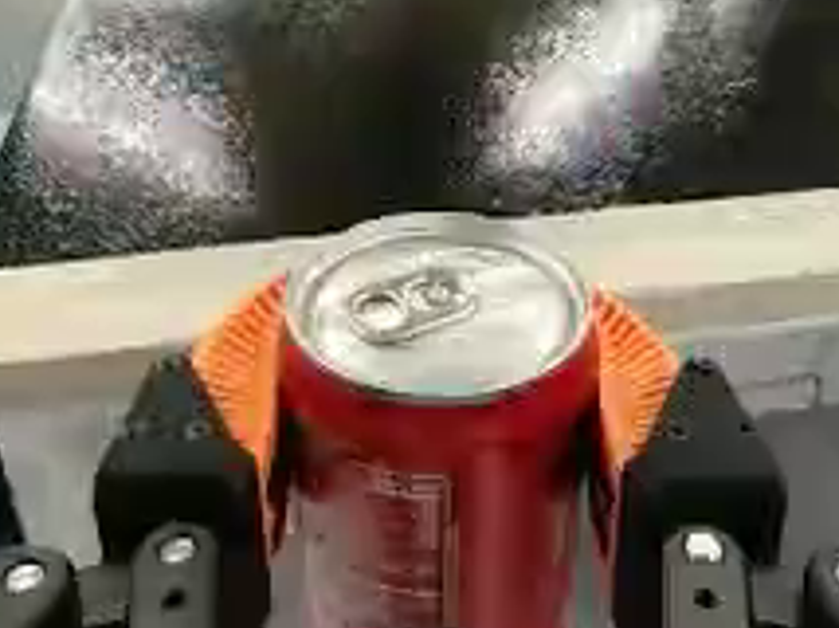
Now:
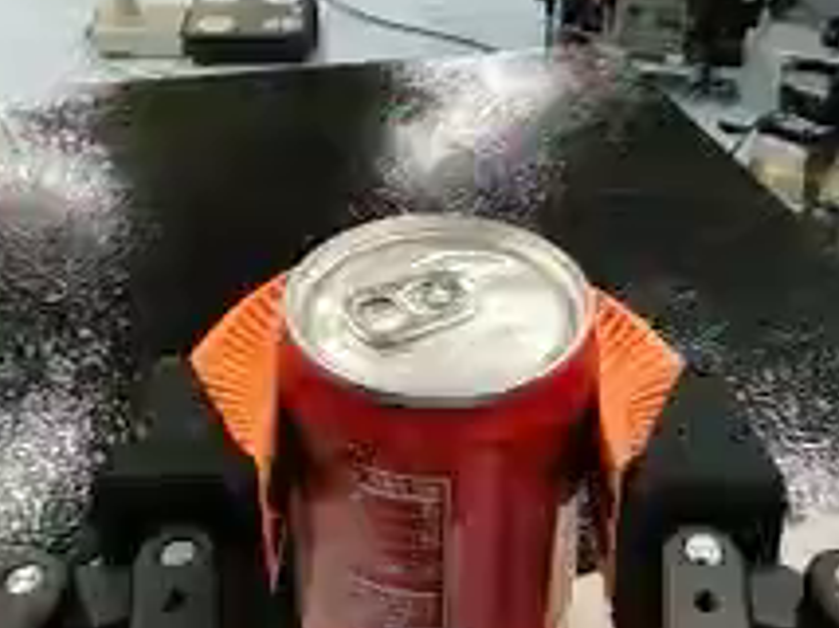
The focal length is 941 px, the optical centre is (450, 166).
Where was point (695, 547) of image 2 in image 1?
on the gripper
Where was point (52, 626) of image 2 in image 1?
on the gripper
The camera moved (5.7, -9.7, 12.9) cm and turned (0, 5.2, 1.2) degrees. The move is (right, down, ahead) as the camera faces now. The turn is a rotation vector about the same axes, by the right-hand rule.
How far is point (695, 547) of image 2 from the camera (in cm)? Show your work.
Same point in image 1: it moves with the camera, so can't triangulate
Estimated depth ≈ 12.7 cm
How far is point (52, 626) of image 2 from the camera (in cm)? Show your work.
Same point in image 1: it moves with the camera, so can't triangulate
Estimated depth ≈ 11.8 cm
